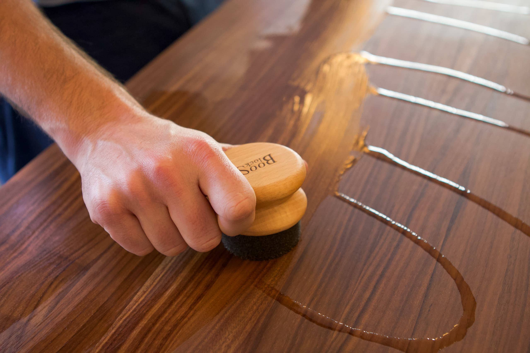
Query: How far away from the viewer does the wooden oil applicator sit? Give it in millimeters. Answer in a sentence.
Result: That's 315 mm.
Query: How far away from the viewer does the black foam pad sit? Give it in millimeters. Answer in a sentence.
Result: That's 333 mm.
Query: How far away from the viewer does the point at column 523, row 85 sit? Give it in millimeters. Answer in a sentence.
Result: That's 470 mm.
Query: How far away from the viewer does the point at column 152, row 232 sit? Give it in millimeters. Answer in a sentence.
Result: That's 328 mm.
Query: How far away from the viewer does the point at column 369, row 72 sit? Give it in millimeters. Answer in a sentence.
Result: That's 495 mm.
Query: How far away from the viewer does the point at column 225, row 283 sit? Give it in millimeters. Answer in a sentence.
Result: That's 330 mm.
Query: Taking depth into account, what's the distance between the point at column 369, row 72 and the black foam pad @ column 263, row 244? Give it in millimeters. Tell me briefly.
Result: Approximately 241 mm.
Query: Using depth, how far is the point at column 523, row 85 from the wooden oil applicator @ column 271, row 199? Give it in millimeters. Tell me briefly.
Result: approx 299 mm
